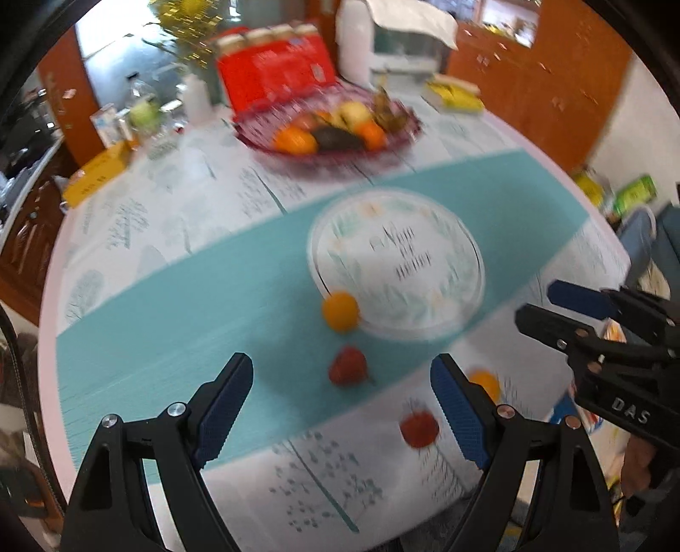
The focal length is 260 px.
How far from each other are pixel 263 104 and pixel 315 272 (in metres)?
0.33

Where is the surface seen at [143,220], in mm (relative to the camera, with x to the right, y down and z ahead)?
(-297, -102, 307)

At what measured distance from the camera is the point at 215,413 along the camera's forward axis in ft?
0.24

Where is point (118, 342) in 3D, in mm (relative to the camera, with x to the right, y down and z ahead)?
(-254, 64, 218)

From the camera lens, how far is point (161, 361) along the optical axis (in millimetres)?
214

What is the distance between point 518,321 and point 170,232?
1.262ft

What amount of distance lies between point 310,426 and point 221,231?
0.791 ft

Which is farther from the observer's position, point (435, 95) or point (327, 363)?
point (435, 95)

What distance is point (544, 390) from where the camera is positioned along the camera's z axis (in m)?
0.20

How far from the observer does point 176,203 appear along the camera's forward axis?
1.055 feet

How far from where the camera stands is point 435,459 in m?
0.18

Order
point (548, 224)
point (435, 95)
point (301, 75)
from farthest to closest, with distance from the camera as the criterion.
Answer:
point (435, 95) > point (301, 75) > point (548, 224)

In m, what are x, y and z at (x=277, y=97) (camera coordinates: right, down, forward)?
(-0.108, -0.339, 0.364)

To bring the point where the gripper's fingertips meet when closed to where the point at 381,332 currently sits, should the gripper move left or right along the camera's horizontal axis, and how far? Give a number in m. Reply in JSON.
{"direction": "right", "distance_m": 0.040}

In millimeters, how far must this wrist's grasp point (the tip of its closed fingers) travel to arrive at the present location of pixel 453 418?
66

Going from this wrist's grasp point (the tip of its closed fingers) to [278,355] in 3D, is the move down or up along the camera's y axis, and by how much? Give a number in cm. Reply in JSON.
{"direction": "down", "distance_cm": 2.6}

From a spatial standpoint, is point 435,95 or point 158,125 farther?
point 435,95

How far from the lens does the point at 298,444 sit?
0.19 meters

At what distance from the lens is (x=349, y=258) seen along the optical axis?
27.6cm

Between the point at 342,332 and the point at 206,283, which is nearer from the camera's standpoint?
the point at 342,332

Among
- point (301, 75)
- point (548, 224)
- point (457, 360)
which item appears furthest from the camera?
point (301, 75)

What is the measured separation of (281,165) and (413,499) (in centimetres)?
44.0

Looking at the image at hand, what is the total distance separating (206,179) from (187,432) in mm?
390

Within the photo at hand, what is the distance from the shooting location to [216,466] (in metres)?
0.17

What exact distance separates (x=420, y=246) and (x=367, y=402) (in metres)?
0.18

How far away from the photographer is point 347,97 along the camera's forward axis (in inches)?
15.39

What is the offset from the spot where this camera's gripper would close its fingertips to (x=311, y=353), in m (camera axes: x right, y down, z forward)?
(-0.024, 0.024, 0.096)
